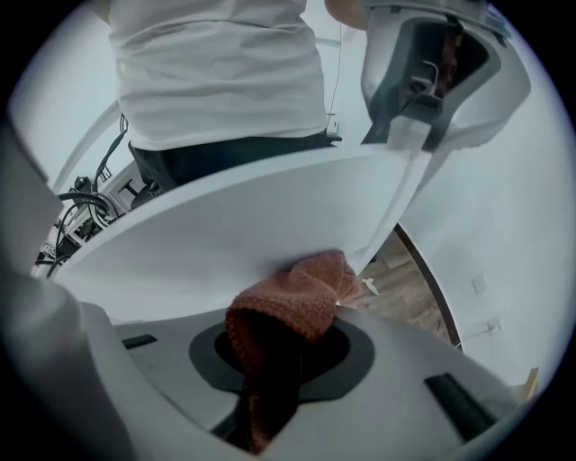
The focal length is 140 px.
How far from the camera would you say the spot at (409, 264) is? approximately 30.8 in
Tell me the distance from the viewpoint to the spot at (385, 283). approximately 28.9 in
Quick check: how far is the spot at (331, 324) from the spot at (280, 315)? approximately 1.3 in
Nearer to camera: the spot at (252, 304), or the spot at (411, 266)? the spot at (252, 304)
